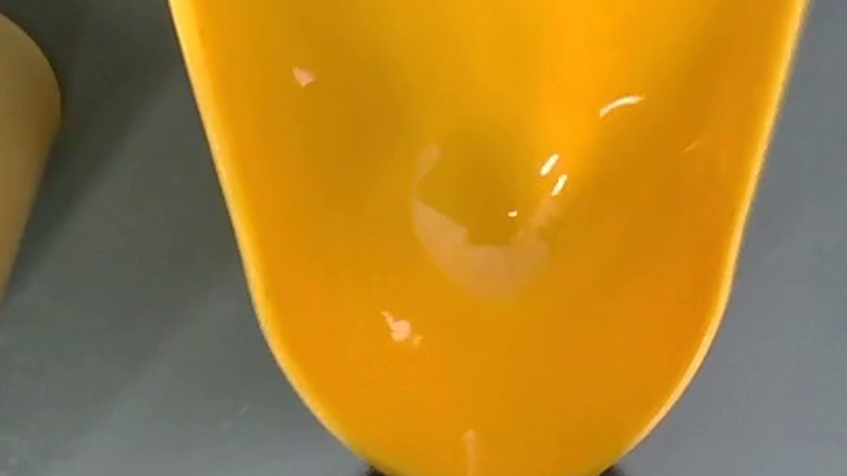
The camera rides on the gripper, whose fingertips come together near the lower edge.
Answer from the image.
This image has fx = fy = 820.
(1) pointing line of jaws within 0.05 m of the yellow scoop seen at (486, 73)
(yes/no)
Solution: No.
